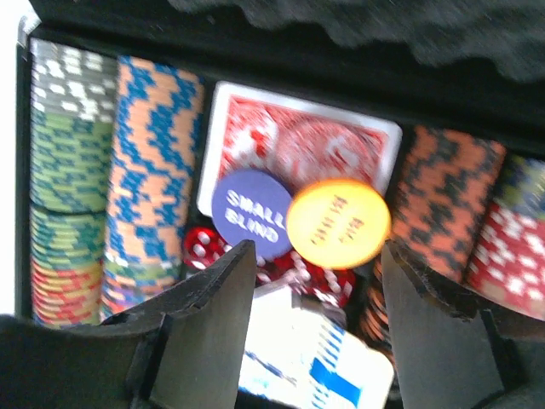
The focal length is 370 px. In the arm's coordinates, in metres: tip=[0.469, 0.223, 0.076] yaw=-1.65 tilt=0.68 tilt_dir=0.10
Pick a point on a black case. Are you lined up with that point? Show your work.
Black case: pixel (542, 117)
Where the gripper would land if lowered straight down: (327, 228)
Error right in the picture ≈ 0.089 m
Error up in the picture ≈ 0.052 m
Picture right, in the arm's axes = (cos(yaw), sin(yaw)) = (cos(-1.65), sin(-1.65)) = (-0.079, -0.997)
Picture up, in the arm's axes = (-sin(yaw), cos(yaw)) = (0.997, -0.079)
Move = error right · picture right + error up · picture up = 0.089 · (-0.079, -0.997) + 0.052 · (0.997, -0.079) = (0.045, -0.093) m
Goal = tip + move = (0.469, 0.223) + (0.045, -0.093) = (0.514, 0.130) m
Length of the move = √(0.045² + (-0.093)²) = 0.103 m
Lined up (within 0.02 m)? 0.103 ≥ 0.02, so no
